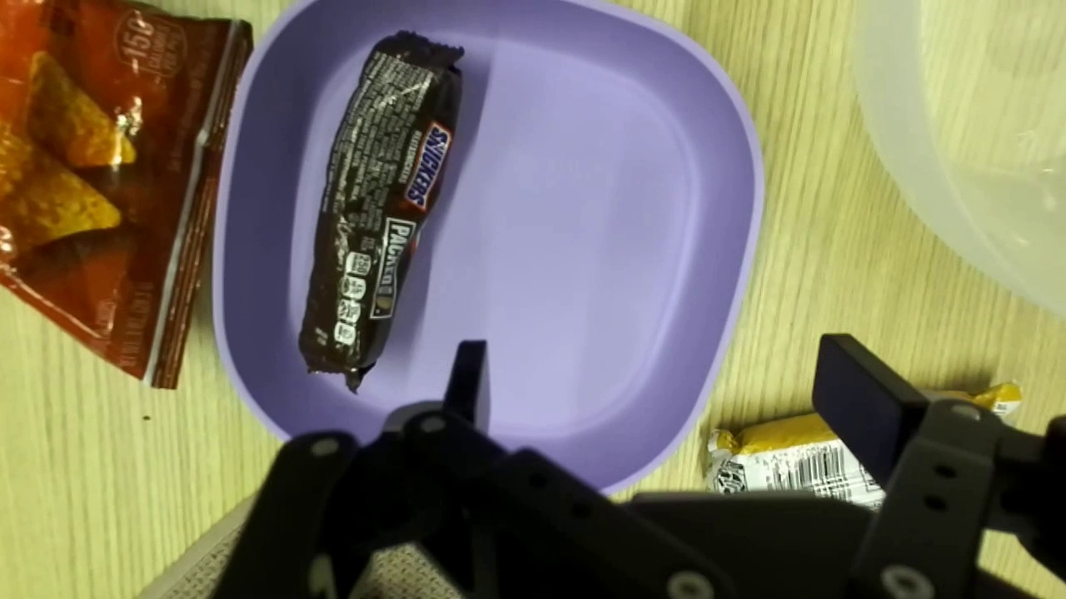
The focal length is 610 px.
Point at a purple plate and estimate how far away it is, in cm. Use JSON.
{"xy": [550, 233], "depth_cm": 24.0}
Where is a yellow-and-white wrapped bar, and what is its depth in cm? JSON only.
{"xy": [799, 452], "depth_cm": 24.0}
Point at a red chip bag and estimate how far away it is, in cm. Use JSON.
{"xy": [92, 167], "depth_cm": 20.1}
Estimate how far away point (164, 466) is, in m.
0.262
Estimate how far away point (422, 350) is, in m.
0.249
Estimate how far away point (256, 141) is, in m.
0.209
